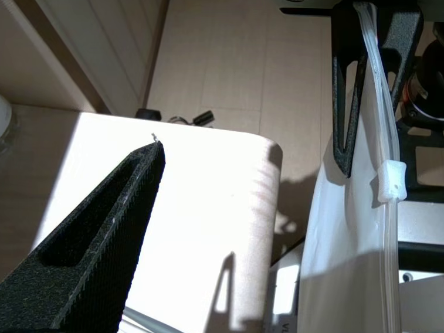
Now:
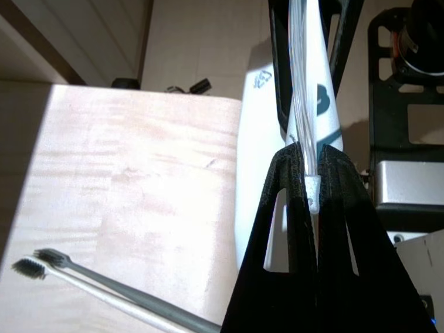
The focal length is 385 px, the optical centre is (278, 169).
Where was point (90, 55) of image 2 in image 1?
[101, 83]
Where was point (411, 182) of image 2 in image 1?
[419, 221]
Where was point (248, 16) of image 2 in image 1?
[253, 54]
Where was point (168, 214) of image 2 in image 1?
[188, 244]
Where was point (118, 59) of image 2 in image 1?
[127, 89]
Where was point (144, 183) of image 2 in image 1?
[166, 213]
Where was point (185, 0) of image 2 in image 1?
[193, 36]
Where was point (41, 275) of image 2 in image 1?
hidden
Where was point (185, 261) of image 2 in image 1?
[203, 292]
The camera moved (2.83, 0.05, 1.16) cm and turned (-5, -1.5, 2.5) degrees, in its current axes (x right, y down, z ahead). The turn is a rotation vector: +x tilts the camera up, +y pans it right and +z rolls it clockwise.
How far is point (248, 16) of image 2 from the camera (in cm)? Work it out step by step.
Same point in image 1: (253, 54)
Lens distortion: small
With the camera's turn undone = (253, 54) rotated by (5, 1.5, -2.5) degrees = (257, 18)
Parallax in x = 257 - 248 = 9 px, too small to triangulate
Depth by eye ≈ 128.7 cm
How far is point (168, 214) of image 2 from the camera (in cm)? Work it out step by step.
Same point in image 1: (188, 244)
Lens distortion: small
With the camera's turn undone = (188, 244) rotated by (5, 1.5, -2.5) degrees = (202, 213)
Parallax in x = 202 - 168 = 34 px
Pixels from centre = 202 - 278 = -76 px
Depth = (focal length * move right - pixels from centre * move ahead) / parallax = (385 * 2.83 - (-76) * 1.16) / 34 = (1089.55 - (-88.16)) / 34 = 1177.71 / 34 = 34.6 cm
